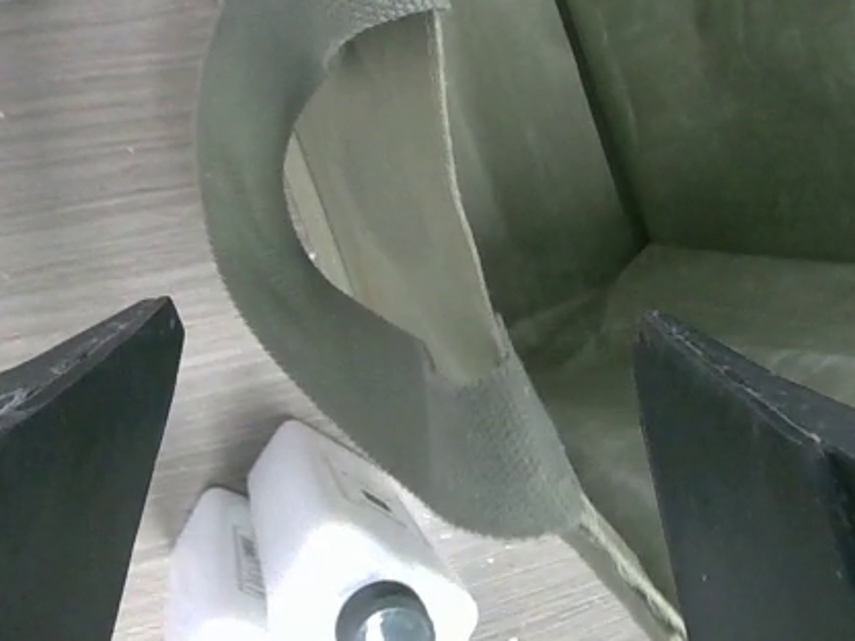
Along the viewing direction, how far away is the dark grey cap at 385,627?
28.2 cm

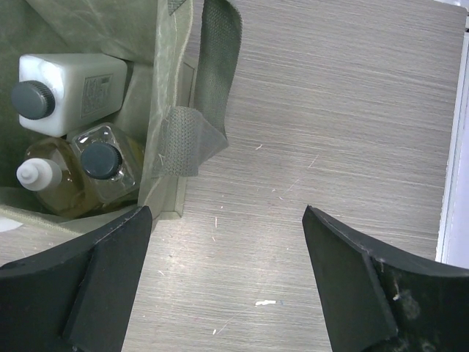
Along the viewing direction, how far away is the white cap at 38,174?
25.2 cm

